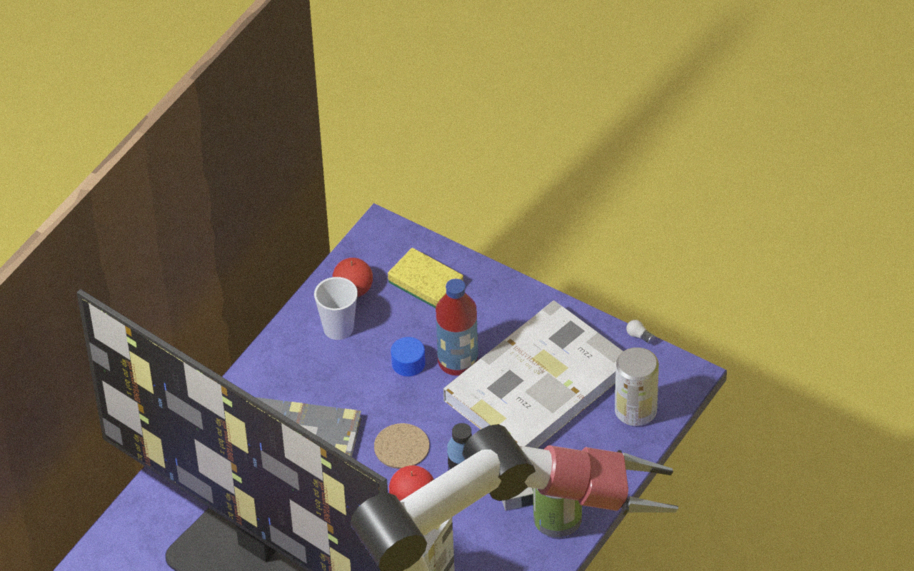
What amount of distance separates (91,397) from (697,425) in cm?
127.8

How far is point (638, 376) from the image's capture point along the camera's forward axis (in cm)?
483.9

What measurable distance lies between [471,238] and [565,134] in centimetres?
32.2

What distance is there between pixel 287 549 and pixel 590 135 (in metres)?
1.710

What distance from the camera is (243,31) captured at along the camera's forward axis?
4.825m

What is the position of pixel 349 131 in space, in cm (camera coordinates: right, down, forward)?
(-21.0, -30.1, 617.0)

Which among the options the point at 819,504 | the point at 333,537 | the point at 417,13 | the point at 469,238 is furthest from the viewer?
the point at 417,13

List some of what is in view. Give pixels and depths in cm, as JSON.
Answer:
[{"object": "monitor", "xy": [226, 457], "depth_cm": 460.1}, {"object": "sponge", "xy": [422, 277], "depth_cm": 510.4}]

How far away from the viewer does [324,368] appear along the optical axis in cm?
501.9

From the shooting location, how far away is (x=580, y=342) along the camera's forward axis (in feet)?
16.408

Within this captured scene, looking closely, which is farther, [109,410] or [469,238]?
[469,238]

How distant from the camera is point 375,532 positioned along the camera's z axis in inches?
167.23

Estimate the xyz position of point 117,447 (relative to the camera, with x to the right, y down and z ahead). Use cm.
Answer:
(-51.8, 24.7, 482.1)

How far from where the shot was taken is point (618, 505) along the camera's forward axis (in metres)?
4.535

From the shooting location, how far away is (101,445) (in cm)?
499.2

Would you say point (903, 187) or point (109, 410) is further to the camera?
point (903, 187)

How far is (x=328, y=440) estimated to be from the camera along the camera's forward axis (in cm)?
490.4

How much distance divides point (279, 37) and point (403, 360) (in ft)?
1.780
